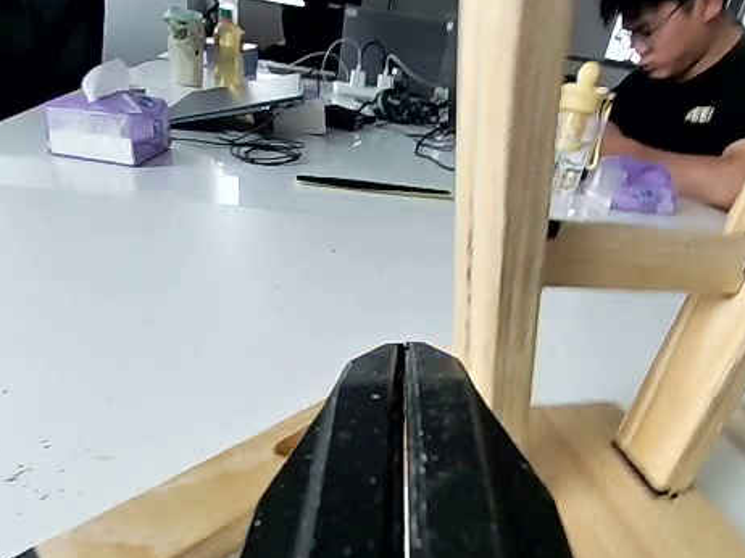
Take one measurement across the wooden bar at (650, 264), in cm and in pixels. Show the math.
True size ≈ 2.3 cm
Endpoints: (649, 289), (653, 228)
Size in the image = √((653 − 649)² + (289 − 228)²) = 61 px
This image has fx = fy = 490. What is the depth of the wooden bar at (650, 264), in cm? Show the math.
Depth = focal length × true size / size in the image = 490 × 2.3 / 61 = 18.5 cm
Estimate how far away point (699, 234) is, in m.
0.189
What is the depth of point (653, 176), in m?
0.799
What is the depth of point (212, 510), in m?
0.191
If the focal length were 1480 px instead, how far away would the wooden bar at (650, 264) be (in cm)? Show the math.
Depth = focal length × true size / size in the image = 1480 × 2.3 / 61 = 55.8 cm
